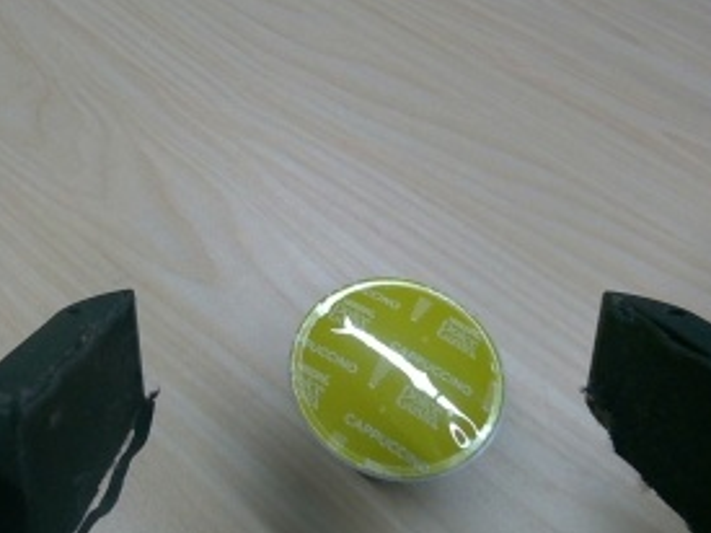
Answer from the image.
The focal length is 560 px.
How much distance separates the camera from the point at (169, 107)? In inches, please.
Approx. 9.1 in.
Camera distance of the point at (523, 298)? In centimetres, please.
Approx. 19.9 cm.
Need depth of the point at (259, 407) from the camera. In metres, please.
Approx. 0.165 m.
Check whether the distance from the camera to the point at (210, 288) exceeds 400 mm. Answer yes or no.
No.
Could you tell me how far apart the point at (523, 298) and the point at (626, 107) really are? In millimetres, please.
Approx. 125 mm.
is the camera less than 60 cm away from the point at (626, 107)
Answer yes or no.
Yes.
